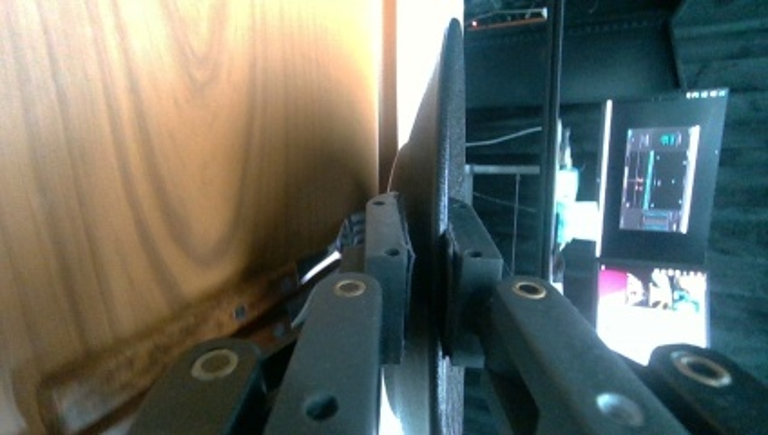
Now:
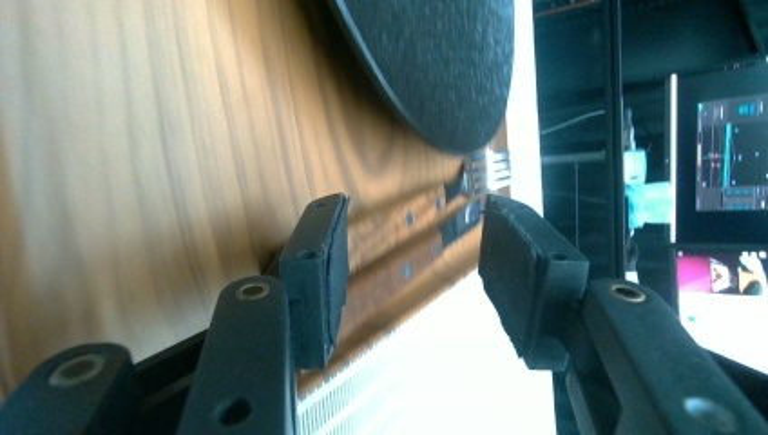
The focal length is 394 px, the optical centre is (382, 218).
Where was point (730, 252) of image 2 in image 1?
[645, 269]
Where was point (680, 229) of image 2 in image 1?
[604, 245]
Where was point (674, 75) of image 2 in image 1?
[610, 101]
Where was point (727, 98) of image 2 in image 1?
[652, 127]
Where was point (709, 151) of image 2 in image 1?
[634, 174]
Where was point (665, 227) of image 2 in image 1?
[592, 243]
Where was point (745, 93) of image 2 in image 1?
[667, 124]
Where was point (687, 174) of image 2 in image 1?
[614, 195]
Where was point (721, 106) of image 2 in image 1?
[647, 134]
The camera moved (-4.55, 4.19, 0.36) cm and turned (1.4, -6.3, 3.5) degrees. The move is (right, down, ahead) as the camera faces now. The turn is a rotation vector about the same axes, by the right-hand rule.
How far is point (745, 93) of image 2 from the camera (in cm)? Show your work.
In image 1: (667, 124)
Lens distortion: small
With the camera's turn undone = (667, 124) rotated by (-1.4, 6.3, -3.5) degrees = (730, 106)
Shift in x = 730 - 745 = -15 px
Pixels from centre = 730 - 382 = 348 px
Depth = (focal length · move right - pixels from centre · move ahead) / shift = (394 · (-4.55) - 348 · 0.36) / (-15) = (-1792.7 - 125.28) / (-15) = -1917.98 / (-15) = 127.9 cm
